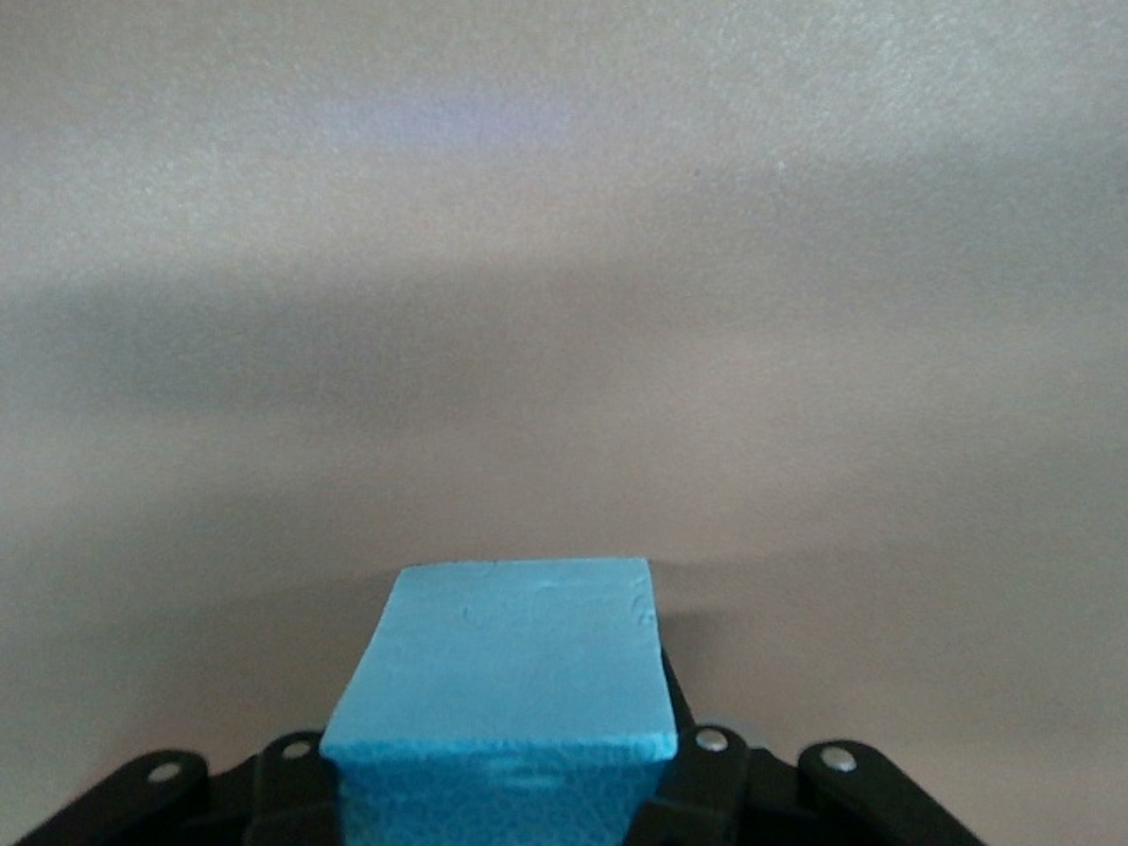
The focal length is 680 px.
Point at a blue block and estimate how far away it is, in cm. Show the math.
Position in the image: (503, 718)
Endpoints: (341, 702), (668, 702)
Size in the image = 668 − 341 = 327 px
Physical size ≈ 5.8 cm
Depth = focal length × physical size ÷ size in the image = 680 × 5.8 ÷ 327 = 12.1 cm
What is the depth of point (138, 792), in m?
0.100
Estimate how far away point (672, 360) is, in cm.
14.4
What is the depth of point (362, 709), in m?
0.118
